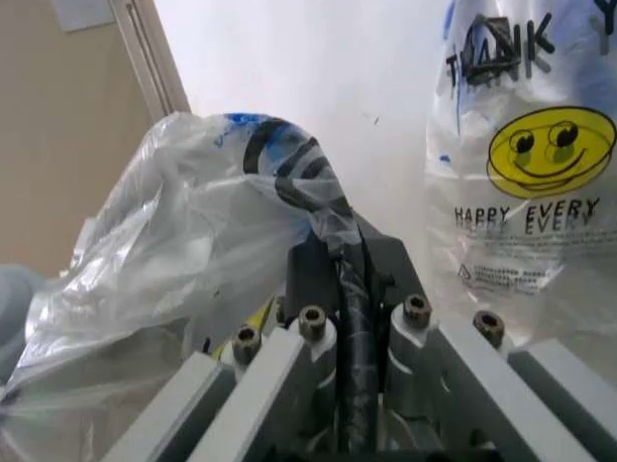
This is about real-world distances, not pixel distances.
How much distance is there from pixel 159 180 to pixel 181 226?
0.021 m

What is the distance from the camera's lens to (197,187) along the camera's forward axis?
5.92 inches

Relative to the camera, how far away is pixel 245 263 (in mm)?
144

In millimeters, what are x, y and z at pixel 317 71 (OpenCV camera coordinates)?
(16, -214, 587)

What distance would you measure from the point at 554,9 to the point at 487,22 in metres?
0.060

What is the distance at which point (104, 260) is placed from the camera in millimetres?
162

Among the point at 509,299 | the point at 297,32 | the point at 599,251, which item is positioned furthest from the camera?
the point at 297,32

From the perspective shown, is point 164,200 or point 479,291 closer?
point 164,200

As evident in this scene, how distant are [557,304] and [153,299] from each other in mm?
421

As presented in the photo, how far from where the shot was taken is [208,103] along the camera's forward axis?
2.745 ft

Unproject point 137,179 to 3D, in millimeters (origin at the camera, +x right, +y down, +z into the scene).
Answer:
(-83, -19, 158)

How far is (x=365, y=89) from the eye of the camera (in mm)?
537

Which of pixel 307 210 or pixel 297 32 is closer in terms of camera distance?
pixel 307 210

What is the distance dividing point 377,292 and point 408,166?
0.456 m

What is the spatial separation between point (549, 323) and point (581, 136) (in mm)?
161

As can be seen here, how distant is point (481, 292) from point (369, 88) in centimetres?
28.4

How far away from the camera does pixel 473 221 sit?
0.420 metres

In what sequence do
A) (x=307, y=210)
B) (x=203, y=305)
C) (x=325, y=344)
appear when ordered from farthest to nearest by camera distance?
(x=203, y=305), (x=307, y=210), (x=325, y=344)

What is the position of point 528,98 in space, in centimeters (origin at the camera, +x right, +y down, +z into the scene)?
(23.0, -10.4, 34.4)

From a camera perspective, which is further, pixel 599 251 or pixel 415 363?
pixel 599 251

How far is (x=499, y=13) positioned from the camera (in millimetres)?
352

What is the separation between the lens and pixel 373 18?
19.31 inches

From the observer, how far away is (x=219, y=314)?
149 millimetres
